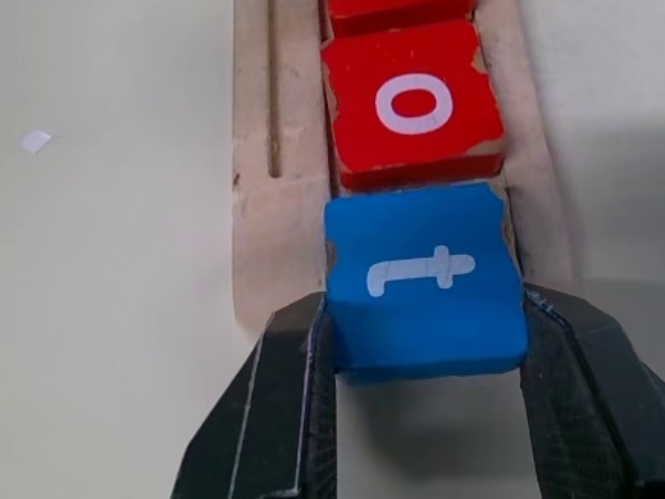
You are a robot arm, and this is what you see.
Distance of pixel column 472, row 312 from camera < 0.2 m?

yes

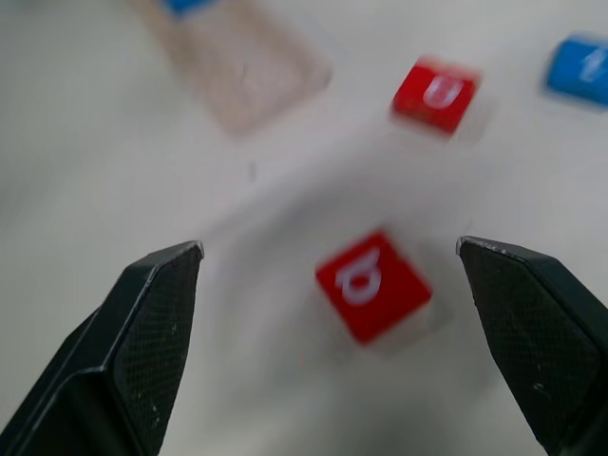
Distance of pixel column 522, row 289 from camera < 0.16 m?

yes

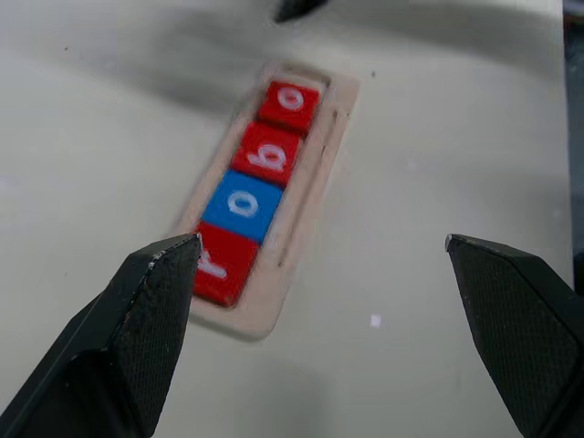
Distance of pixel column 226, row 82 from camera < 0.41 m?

yes

